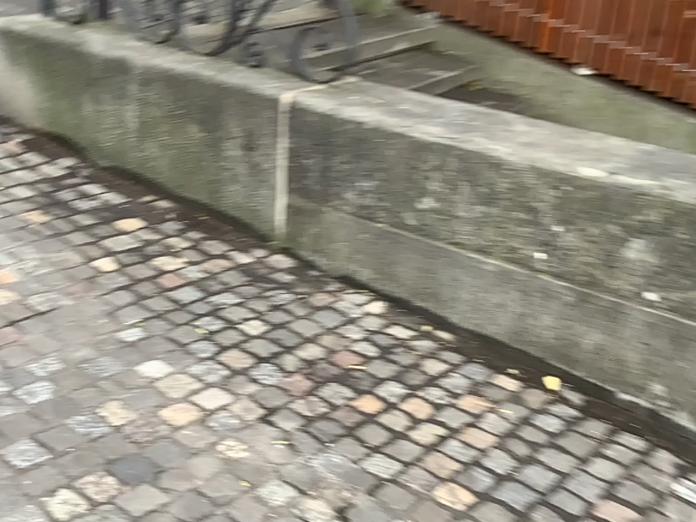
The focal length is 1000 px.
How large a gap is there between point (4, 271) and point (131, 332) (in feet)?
1.77

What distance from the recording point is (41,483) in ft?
7.28

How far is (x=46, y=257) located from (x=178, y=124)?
2.39 ft

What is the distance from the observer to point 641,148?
3005 millimetres

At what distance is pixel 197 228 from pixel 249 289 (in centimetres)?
47

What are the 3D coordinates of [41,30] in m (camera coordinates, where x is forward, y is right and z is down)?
(4.12, -1.24, -0.93)

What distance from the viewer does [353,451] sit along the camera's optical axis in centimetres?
252

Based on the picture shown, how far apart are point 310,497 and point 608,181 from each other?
124 centimetres

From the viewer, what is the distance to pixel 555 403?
2.90 meters

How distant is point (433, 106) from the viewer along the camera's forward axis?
3.33 metres

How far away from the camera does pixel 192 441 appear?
2.47 meters

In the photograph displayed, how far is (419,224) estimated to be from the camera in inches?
125

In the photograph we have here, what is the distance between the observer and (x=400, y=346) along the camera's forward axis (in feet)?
10.1

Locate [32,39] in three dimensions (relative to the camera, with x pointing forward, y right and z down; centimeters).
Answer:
(413, -128, -89)

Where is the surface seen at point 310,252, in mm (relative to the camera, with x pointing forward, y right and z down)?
(3468, -129, -29)

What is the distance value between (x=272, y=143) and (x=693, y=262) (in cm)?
145

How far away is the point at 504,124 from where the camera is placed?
3150mm
